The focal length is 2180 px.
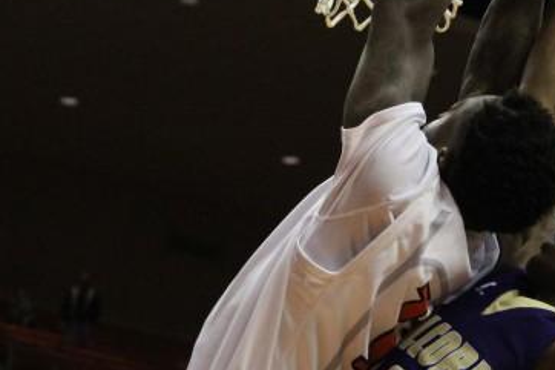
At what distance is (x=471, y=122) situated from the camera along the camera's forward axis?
12.0ft

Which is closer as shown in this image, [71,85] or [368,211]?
[368,211]

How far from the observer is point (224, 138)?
21803 mm

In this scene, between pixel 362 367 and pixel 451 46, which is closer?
pixel 362 367

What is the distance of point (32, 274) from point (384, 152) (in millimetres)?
19865

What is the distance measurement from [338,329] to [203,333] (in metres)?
0.32

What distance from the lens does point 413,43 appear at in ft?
12.0

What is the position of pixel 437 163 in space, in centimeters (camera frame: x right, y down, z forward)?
(27, -4, 365)

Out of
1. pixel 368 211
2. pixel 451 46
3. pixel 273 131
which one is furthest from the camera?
pixel 273 131

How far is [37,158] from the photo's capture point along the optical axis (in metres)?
23.2

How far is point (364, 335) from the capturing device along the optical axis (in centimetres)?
362

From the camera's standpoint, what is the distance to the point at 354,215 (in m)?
3.55

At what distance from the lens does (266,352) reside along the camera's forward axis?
363cm

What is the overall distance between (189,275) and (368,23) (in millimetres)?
20338

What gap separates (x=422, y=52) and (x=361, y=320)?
46cm

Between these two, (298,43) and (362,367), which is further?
(298,43)

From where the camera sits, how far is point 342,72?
1922cm

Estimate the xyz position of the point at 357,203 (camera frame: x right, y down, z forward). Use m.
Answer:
(0.13, 0.03, 3.55)

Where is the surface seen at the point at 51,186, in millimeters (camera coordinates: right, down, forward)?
(-2423, 16, 23440)

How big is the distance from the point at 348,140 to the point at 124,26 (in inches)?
589

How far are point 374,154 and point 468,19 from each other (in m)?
14.4

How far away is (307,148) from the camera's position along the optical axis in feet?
72.0

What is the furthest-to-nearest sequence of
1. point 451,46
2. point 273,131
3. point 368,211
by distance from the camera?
point 273,131 → point 451,46 → point 368,211
